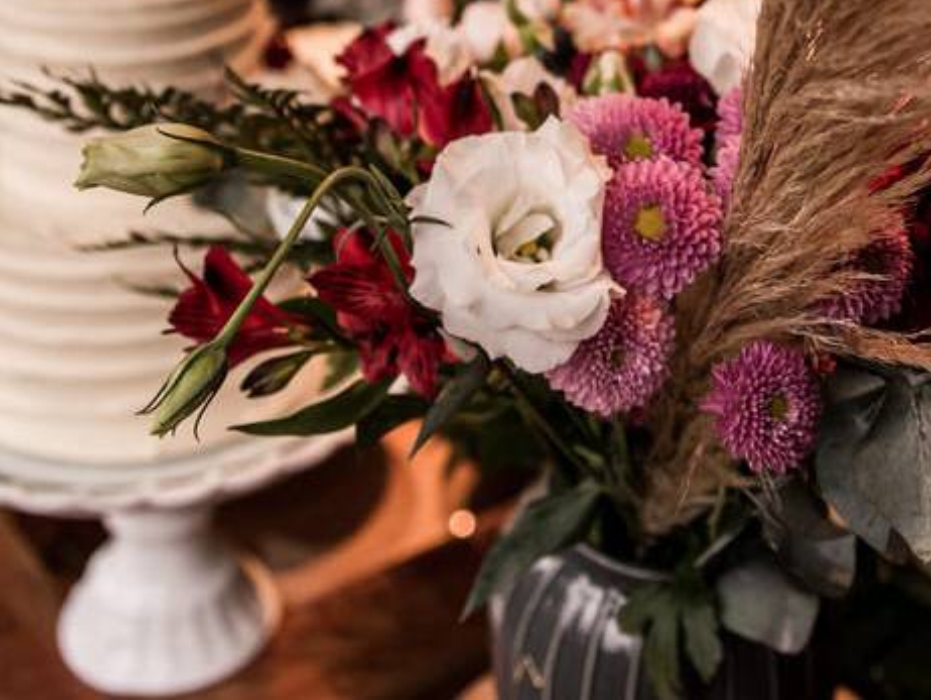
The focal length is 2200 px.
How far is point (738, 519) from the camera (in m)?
0.81
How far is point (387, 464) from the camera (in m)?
1.25
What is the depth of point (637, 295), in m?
0.72
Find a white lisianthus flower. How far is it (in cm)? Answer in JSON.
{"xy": [514, 243], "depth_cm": 71.4}
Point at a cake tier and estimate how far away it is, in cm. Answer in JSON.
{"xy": [57, 321], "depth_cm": 105.4}
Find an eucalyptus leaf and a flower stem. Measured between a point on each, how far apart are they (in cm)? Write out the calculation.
Eucalyptus leaf: pixel (891, 456), depth ~ 72.5 cm
Flower stem: pixel (287, 247), depth ~ 66.6 cm
Offset across the image ~ 20.4 cm
Depth offset = 72.5 - 66.6 = 5.9 cm
Total distance = sqrt(offset across the image**2 + depth offset**2) = sqrt(20.4**2 + 5.9**2) = 21.2 cm
